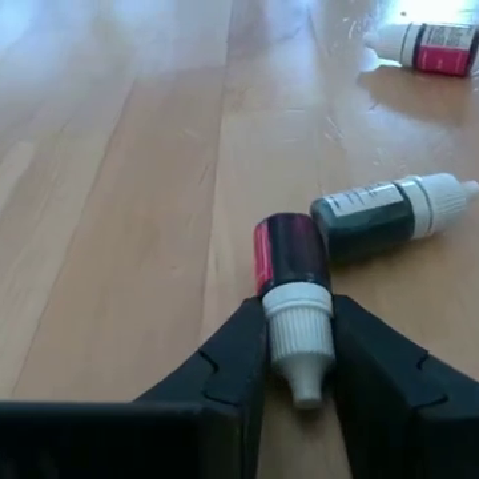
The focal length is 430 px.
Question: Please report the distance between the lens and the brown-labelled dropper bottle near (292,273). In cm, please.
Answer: 9.4

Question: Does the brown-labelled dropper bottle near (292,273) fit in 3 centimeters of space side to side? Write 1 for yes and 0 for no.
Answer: 1

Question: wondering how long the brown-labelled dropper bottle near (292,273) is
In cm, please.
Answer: 4.5

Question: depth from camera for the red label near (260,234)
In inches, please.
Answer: 4.2

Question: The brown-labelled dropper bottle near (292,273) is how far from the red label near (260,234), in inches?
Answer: 0.7

